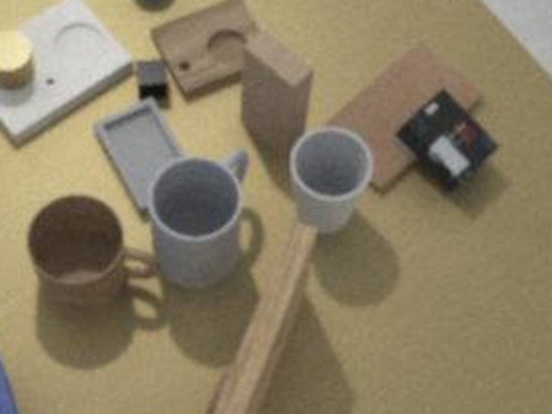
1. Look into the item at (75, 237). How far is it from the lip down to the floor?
63 mm.
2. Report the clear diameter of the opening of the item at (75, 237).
77 mm.
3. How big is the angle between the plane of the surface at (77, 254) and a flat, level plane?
0 deg.
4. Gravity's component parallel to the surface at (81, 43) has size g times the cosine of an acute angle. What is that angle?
90 deg.
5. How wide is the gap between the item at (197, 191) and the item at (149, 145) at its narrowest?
11 mm.
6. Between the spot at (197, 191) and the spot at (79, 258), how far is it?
117 mm.
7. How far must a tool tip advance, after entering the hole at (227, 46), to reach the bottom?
9 mm.
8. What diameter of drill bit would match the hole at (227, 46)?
38 mm.
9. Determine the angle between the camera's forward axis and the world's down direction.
26 deg.
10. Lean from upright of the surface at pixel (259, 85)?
0 deg.
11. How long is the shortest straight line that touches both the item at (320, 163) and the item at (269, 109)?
26 mm.
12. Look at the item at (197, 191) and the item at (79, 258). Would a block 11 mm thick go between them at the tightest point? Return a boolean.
False
